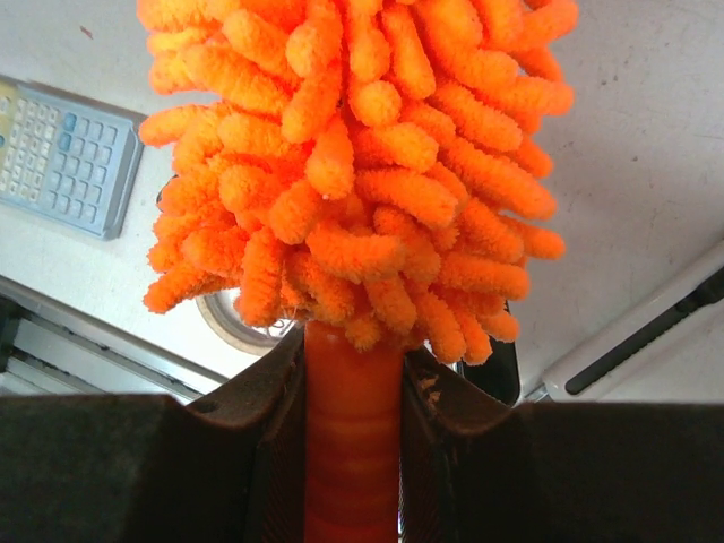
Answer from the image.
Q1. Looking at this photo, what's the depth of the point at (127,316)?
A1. 305mm

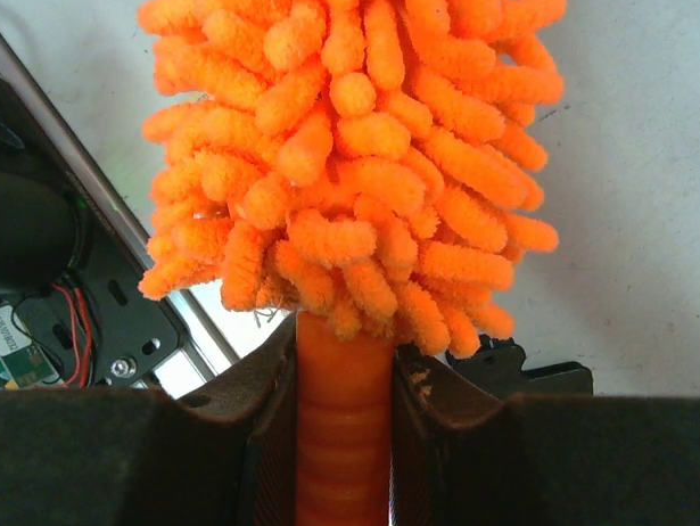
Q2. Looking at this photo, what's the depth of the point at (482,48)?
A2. 86mm

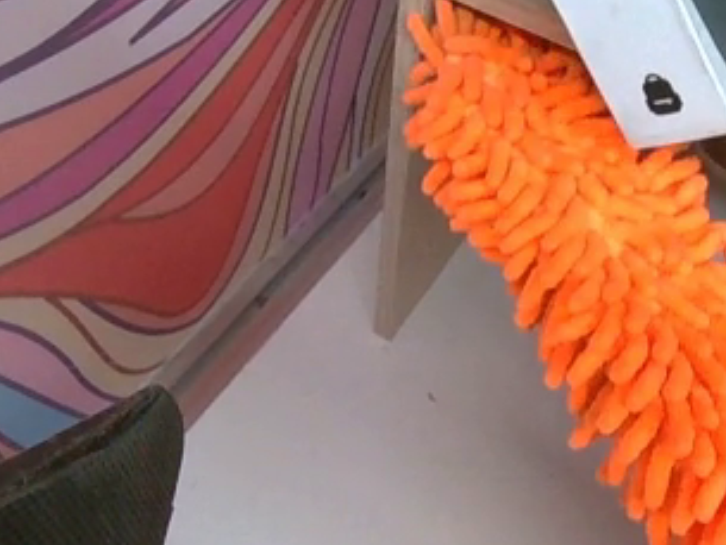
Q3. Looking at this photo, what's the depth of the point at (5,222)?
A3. 412mm

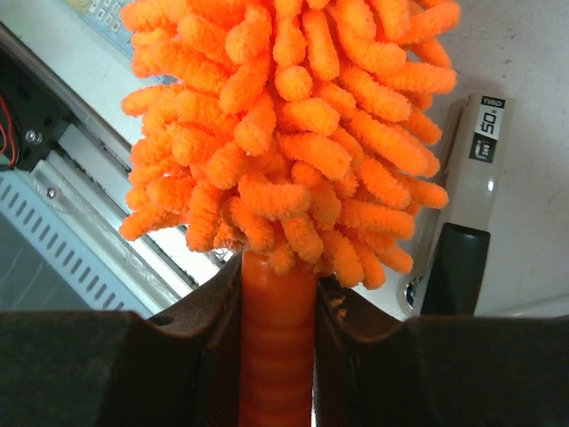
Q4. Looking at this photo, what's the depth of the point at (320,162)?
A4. 85mm

